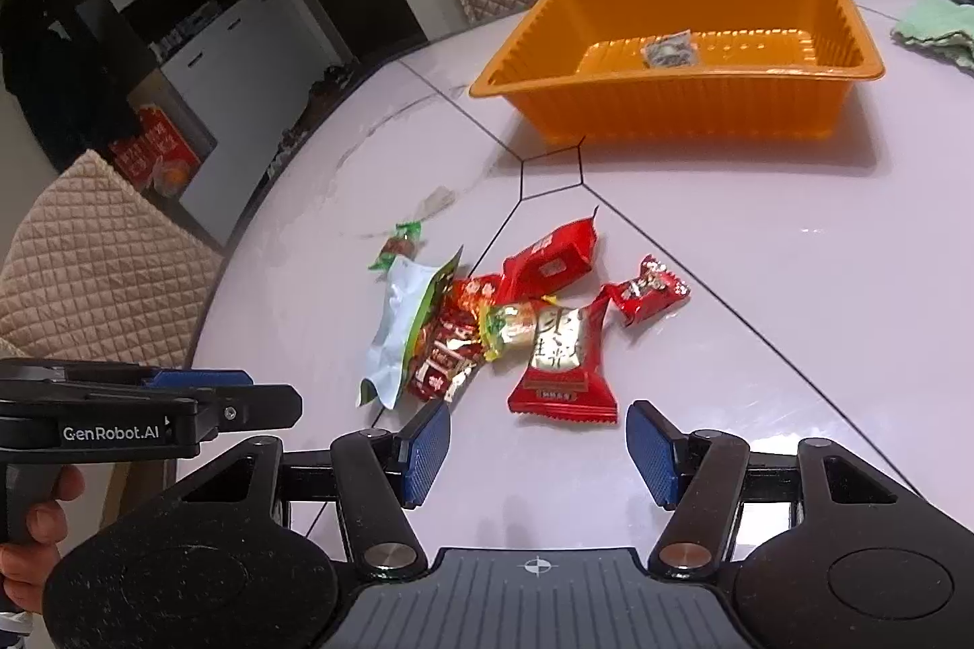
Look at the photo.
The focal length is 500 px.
Sorting the red packet near <558, 260> and the snack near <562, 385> by pixel row counted from the top, largest first, which ends up first in the list: the red packet near <558, 260> or the snack?
(A) the red packet
(B) the snack
Answer:
B
If both were moved onto an empty tray, which would take up less of its surface, the orange tray near <779, 33> or the red packet near <558, 260>?
(A) the orange tray
(B) the red packet
Answer:
B
